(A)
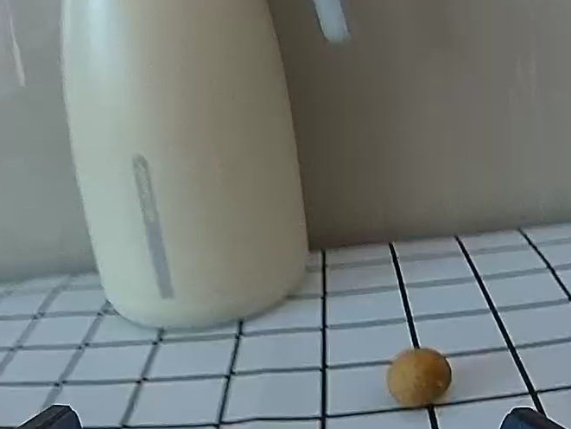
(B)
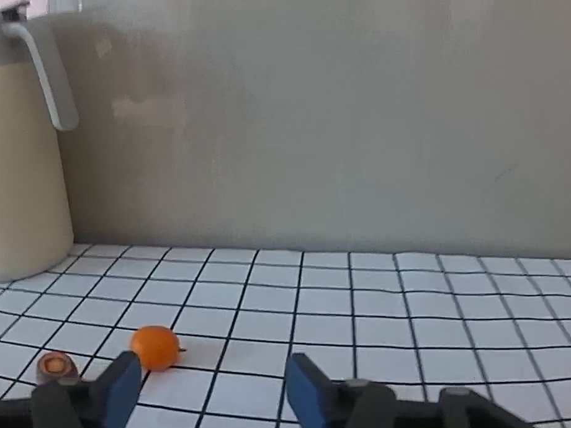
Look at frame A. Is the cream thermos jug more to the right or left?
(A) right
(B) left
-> (B)
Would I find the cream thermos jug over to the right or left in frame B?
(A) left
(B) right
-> (A)
